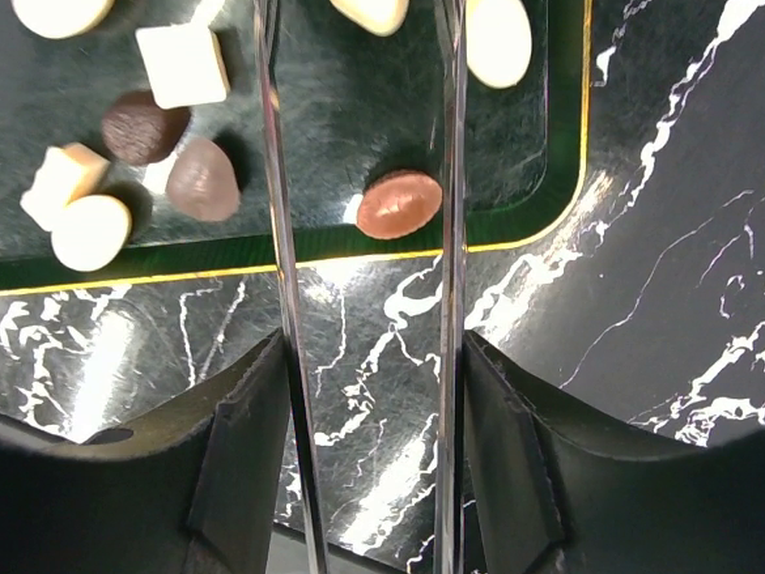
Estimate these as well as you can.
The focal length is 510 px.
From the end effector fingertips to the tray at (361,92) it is 11 cm.
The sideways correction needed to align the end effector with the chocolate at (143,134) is 9 cm to the left.
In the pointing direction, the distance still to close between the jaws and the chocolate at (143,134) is 9 cm.
